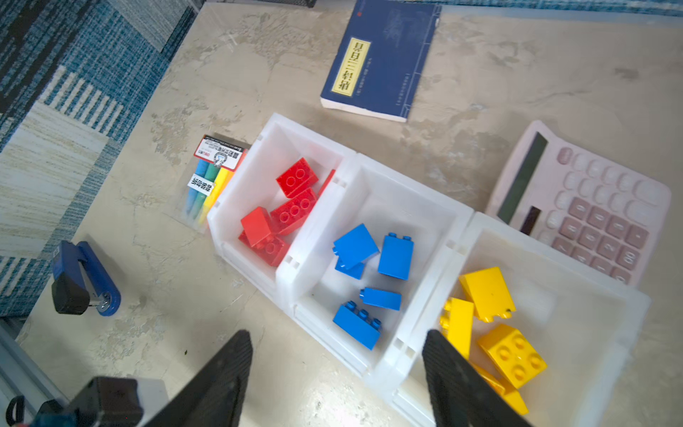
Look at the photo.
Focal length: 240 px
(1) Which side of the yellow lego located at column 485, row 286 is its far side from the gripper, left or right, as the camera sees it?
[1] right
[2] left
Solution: 1
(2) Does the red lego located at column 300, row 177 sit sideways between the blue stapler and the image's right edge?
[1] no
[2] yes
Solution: 2
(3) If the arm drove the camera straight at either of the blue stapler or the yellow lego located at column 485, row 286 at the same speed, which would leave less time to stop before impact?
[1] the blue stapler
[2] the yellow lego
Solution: 2
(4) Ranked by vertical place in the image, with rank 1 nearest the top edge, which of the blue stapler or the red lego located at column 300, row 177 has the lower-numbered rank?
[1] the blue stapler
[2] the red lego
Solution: 2
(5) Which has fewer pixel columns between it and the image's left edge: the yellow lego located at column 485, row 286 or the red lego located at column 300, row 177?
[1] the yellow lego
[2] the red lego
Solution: 2
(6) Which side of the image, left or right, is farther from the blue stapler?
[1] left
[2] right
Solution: 2
